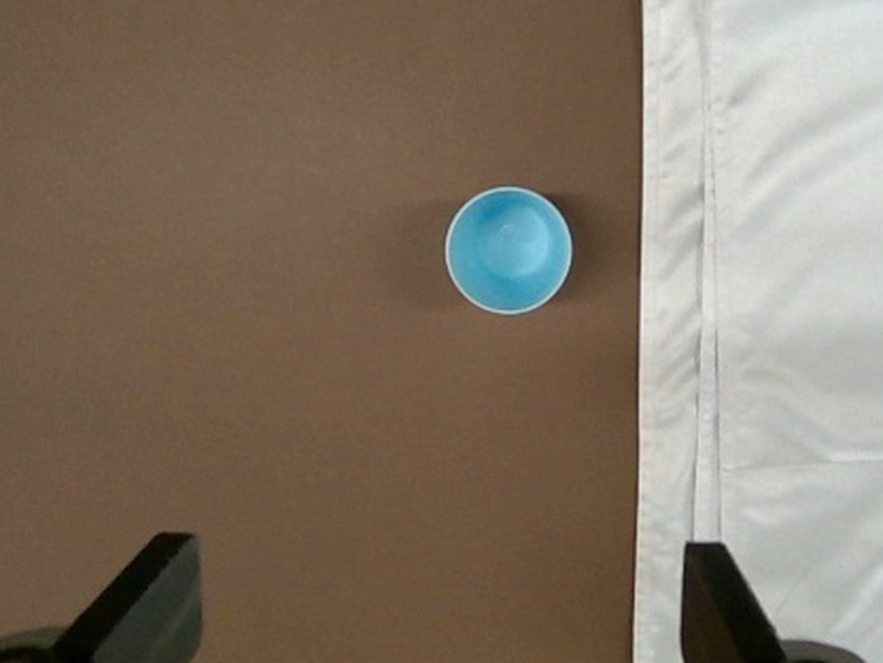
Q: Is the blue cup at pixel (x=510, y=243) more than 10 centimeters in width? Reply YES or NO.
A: NO.
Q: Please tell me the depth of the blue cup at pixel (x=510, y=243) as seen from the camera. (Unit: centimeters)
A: 57.4 centimeters from the camera.
